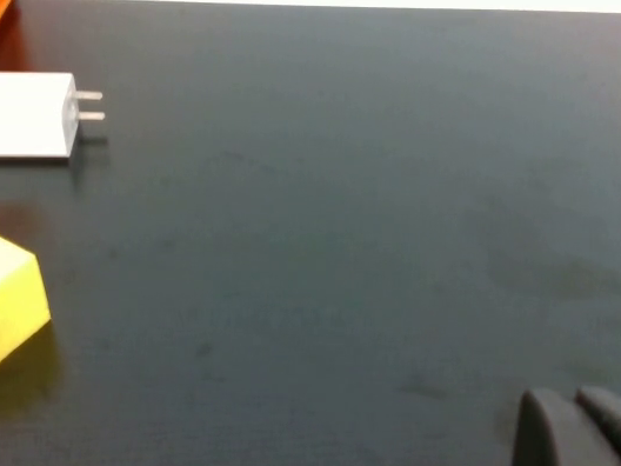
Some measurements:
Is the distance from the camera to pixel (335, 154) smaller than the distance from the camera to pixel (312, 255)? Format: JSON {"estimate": false}
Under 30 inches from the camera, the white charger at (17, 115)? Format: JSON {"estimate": true}
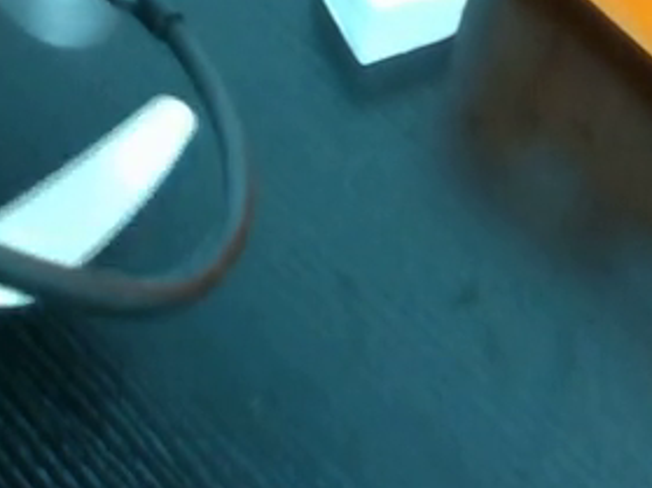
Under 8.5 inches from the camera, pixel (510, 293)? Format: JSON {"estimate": false}
